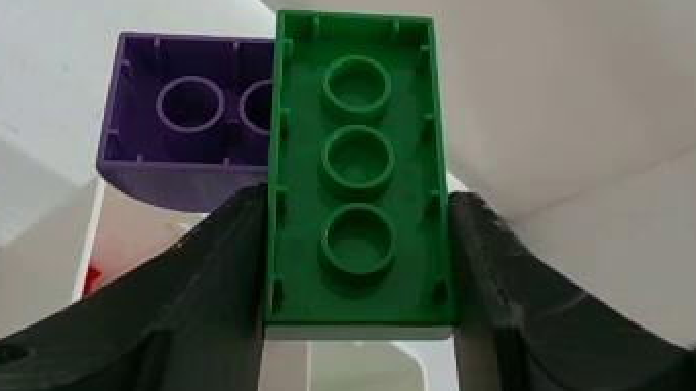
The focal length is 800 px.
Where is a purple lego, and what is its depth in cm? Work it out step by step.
Location: (183, 140)
Edges: (179, 210), (190, 34)
Apparent span = √((190 − 179)² + (210 − 34)²) = 176 px
Real span ≈ 3.7 cm
Distance from the camera = focal length × real span / apparent span = 800 × 3.7 / 176 = 16.8 cm
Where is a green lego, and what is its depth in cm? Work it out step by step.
Location: (355, 181)
Edges: (271, 176), (445, 176)
Apparent span = 445 − 271 = 174 px
Real span ≈ 3.1 cm
Distance from the camera = focal length × real span / apparent span = 800 × 3.1 / 174 = 14.3 cm
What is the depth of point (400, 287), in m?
0.132
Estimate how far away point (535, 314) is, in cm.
8.8
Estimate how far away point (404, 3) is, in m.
0.774
